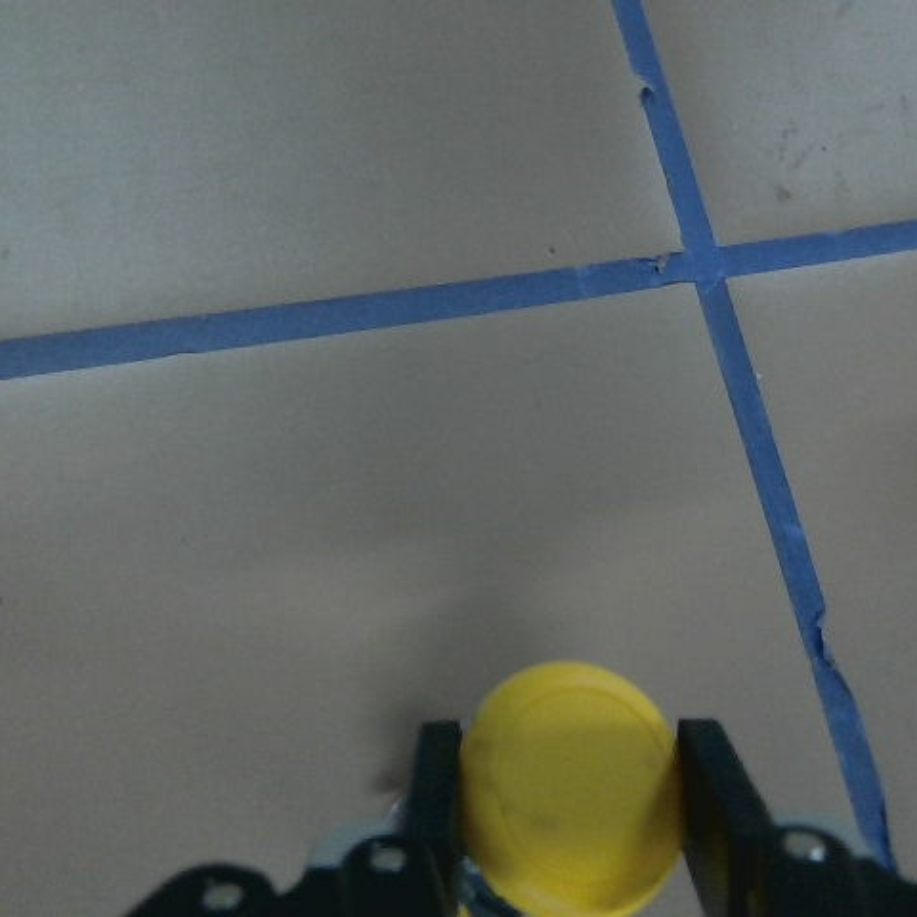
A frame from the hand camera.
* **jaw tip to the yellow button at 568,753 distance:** 20 millimeters
